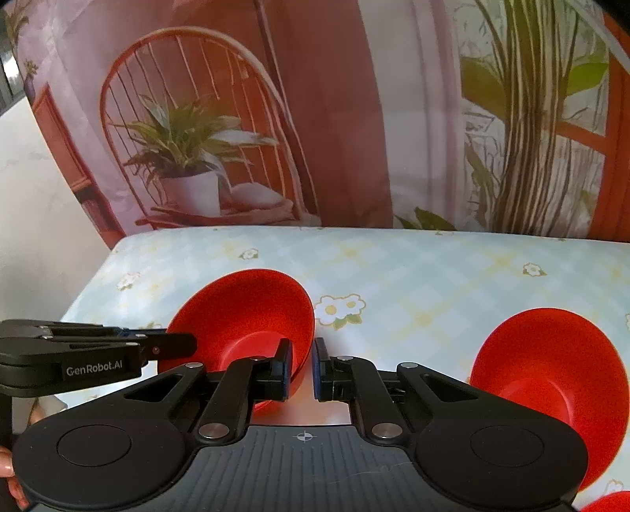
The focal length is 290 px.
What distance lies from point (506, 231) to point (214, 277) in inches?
14.80

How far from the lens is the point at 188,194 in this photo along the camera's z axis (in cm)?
48.5

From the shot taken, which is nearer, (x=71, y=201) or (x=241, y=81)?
(x=241, y=81)

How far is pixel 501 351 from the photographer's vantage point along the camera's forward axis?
14.2 cm

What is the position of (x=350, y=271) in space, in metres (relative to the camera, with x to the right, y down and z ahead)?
(0.047, -0.003, 0.283)

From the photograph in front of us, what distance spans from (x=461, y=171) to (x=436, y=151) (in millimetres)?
40

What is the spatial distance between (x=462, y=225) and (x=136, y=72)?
1.757ft

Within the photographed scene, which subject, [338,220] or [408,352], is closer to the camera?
[408,352]

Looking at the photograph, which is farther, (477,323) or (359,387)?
(477,323)

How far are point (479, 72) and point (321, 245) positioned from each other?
26.3 centimetres

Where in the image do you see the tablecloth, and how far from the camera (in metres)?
[433, 268], 0.258 metres

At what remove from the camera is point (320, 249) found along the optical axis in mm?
320

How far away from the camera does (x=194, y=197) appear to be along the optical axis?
483 millimetres

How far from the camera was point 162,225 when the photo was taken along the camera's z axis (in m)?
0.59

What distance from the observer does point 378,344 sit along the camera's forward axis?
0.712ft

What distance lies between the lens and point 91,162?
0.52m

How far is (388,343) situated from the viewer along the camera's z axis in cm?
21.6

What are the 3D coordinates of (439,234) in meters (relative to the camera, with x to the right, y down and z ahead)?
(0.153, -0.045, 0.302)
